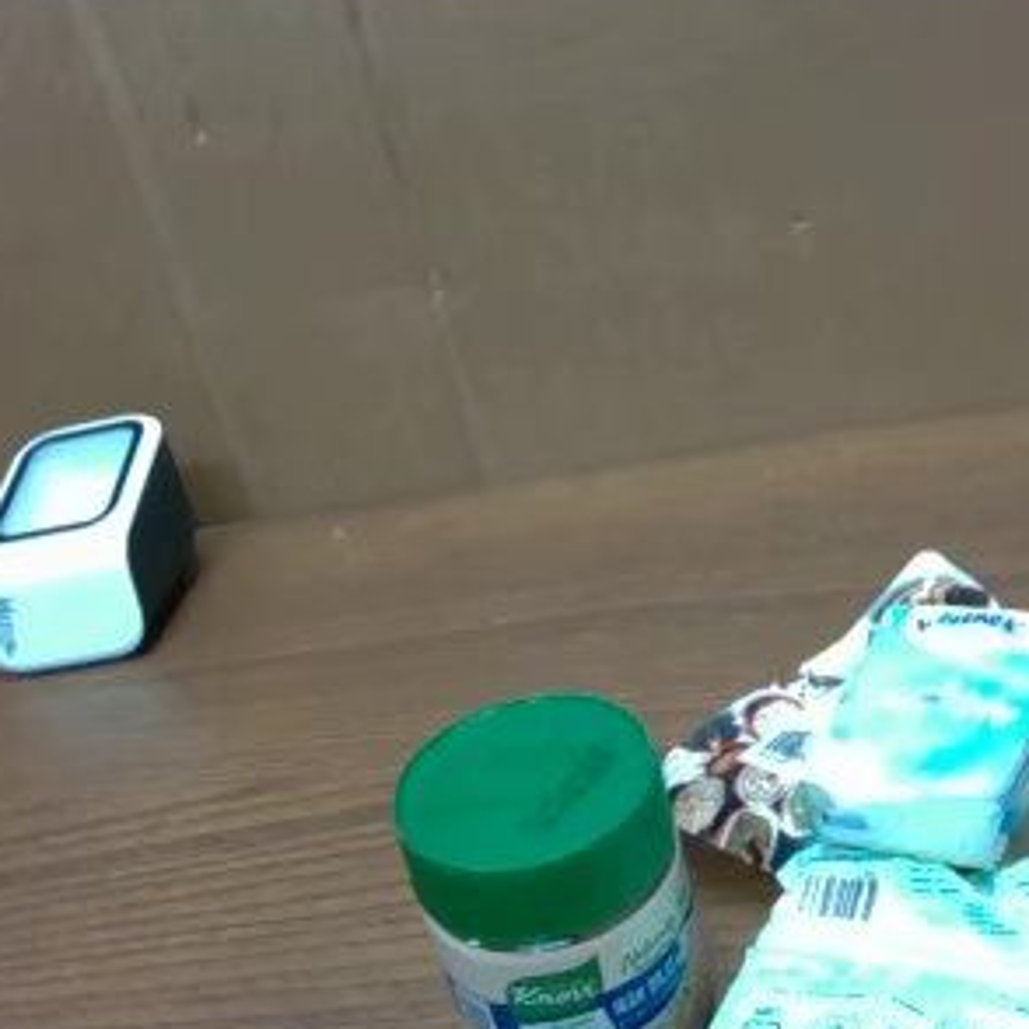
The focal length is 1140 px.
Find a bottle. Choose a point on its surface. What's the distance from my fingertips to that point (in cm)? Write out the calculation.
Where the fingertips would meet: at (523, 941), depth: about 9.5 cm
Bottle: at (530, 796), depth: about 26.5 cm
Ahead = object depth - fingertip depth = 26.5 - 9.5 = 17.0 cm
Right of the fingertips: about 0.1 cm
Down from the fingertips: about 2.9 cm
Total distance = sqrt(ahead^2 + right^2 + down^2) = sqrt(17.0^2 + 0.1^2 + 2.9^2) = 17.2 cm
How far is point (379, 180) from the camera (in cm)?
58.9
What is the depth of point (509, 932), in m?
0.252
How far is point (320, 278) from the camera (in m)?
0.620
